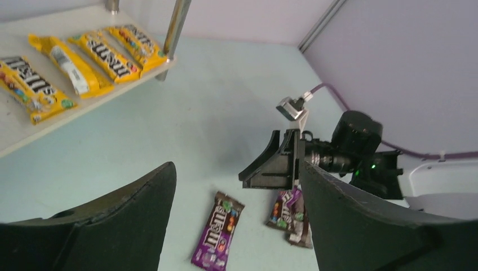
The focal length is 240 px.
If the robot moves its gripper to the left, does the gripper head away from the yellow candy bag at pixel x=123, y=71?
no
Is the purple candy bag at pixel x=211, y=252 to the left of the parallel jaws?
yes
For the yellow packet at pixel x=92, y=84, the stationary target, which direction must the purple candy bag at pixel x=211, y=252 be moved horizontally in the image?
left
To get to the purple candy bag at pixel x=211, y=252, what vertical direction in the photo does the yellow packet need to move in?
down
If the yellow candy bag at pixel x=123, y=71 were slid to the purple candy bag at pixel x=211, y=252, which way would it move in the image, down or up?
down
